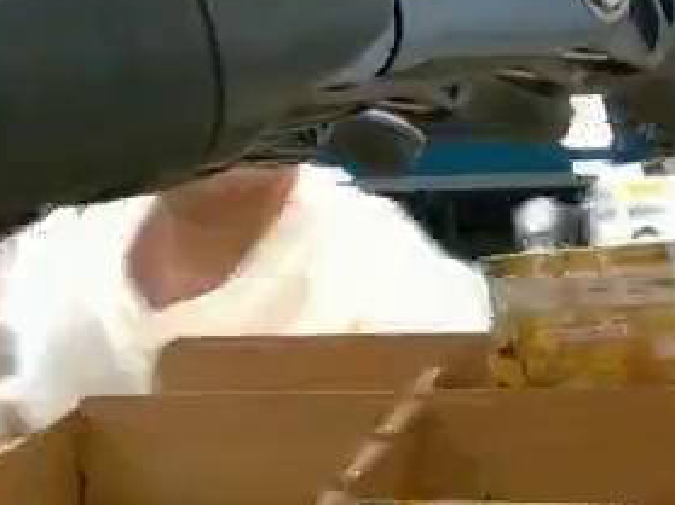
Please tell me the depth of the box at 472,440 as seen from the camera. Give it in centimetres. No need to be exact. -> 27 centimeters.
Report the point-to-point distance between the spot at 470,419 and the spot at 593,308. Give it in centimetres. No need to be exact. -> 4 centimeters.
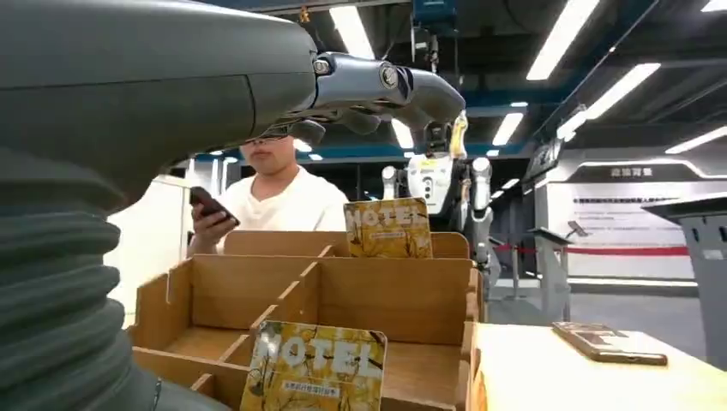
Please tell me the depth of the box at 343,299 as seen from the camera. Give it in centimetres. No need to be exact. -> 24 centimeters.
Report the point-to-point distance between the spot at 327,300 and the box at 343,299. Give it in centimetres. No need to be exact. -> 1 centimeter.
